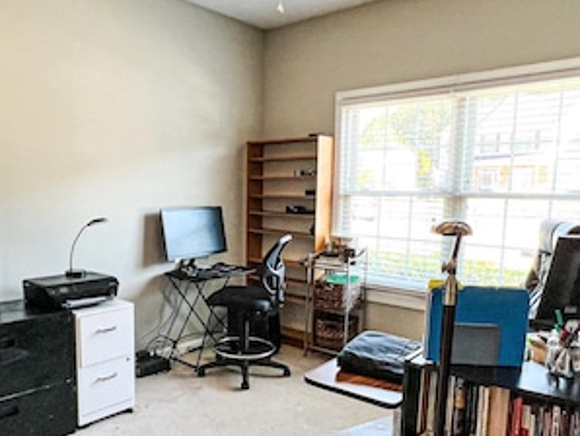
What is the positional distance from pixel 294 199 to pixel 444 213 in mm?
1253

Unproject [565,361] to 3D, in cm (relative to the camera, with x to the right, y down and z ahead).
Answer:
(78, 41, 148)

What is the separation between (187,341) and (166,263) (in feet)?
2.31

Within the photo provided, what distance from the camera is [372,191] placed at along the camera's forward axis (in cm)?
417

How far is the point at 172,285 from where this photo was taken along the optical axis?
3.93 meters

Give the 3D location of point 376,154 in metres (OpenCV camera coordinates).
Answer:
(0.67, -0.49, 4.14)

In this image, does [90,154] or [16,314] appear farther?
[90,154]

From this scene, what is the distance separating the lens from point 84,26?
10.8 feet

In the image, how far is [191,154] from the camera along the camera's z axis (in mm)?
4063

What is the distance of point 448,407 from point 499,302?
14.1 inches

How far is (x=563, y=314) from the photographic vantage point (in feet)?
5.17

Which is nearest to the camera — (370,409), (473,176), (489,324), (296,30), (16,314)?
(489,324)

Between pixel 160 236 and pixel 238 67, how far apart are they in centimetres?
166

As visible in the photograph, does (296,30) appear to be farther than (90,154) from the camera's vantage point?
Yes

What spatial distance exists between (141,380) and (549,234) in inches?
106

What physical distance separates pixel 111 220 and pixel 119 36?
128 centimetres

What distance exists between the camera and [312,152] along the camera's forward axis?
170 inches

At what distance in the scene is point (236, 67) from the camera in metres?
4.42

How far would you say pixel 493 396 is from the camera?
1500mm

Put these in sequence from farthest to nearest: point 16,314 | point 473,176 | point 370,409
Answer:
1. point 473,176
2. point 370,409
3. point 16,314

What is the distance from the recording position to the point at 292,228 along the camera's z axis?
443cm

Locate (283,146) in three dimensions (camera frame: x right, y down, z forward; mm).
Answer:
(-81, -610, 4519)

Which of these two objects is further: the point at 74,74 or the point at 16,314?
the point at 74,74
